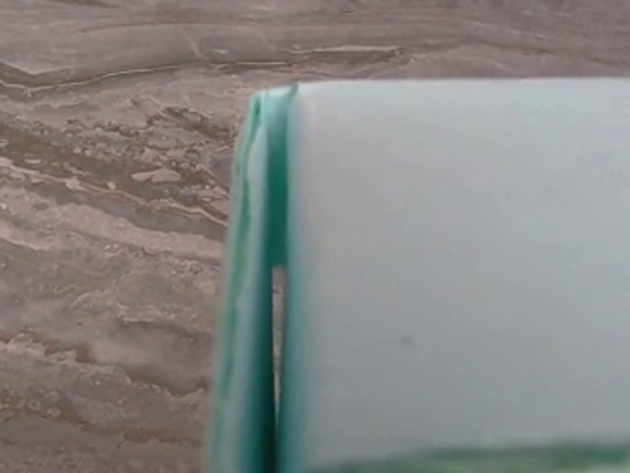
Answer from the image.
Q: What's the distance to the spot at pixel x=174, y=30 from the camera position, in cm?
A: 35.0 cm.
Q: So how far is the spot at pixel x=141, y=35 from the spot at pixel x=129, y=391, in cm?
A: 21.6 cm.
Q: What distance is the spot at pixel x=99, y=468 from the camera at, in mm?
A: 151 mm.
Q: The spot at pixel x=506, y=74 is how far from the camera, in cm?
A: 39.2 cm.
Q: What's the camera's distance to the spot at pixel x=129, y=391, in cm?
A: 17.0 cm.
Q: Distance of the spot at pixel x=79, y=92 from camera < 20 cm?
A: No.
